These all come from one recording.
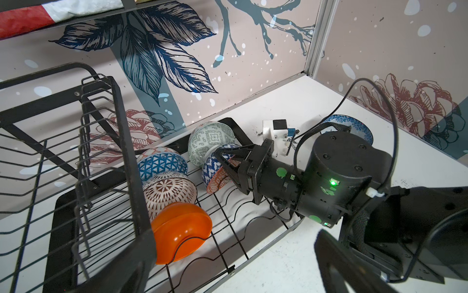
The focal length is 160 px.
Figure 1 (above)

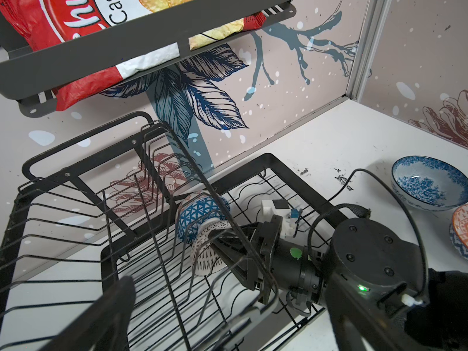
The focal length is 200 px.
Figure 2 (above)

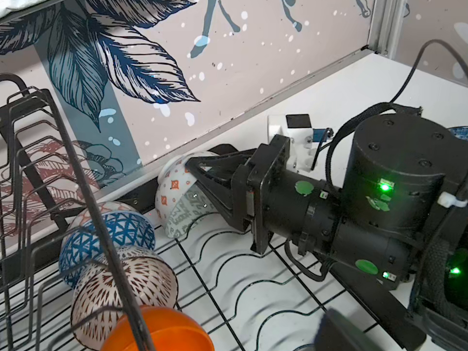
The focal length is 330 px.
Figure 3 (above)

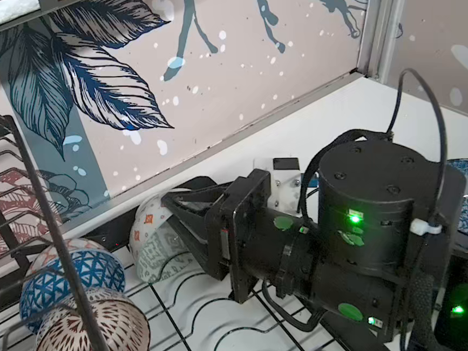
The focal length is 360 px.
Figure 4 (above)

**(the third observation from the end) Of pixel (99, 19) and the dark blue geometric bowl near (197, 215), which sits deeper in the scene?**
The dark blue geometric bowl near (197, 215).

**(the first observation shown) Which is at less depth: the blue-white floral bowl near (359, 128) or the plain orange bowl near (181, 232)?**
The plain orange bowl.

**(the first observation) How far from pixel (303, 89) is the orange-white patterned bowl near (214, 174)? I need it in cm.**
48.6 centimeters.

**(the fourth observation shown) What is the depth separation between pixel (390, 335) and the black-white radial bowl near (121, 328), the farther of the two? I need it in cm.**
4.7 centimeters.

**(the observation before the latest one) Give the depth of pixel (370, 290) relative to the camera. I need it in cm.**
35.6 centimeters.

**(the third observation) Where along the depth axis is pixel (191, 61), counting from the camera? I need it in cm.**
54.4 centimeters.

